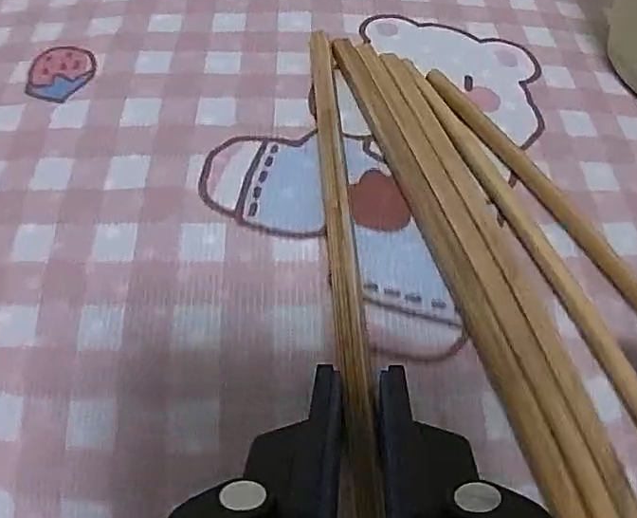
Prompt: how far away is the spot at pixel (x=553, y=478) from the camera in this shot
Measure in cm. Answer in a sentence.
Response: The spot at pixel (x=553, y=478) has a depth from the camera of 11.5 cm.

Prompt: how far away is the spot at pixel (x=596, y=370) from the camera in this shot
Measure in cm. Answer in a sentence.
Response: The spot at pixel (x=596, y=370) has a depth from the camera of 13.3 cm.

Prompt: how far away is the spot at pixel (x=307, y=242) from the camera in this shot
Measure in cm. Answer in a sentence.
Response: The spot at pixel (x=307, y=242) has a depth from the camera of 15.0 cm.

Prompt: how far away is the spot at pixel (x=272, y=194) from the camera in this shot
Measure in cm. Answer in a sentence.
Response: The spot at pixel (x=272, y=194) has a depth from the camera of 15.8 cm.

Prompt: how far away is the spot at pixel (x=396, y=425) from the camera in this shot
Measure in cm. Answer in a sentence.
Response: The spot at pixel (x=396, y=425) has a depth from the camera of 9.7 cm.

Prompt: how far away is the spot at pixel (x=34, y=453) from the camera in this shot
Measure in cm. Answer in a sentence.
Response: The spot at pixel (x=34, y=453) has a depth from the camera of 11.7 cm.

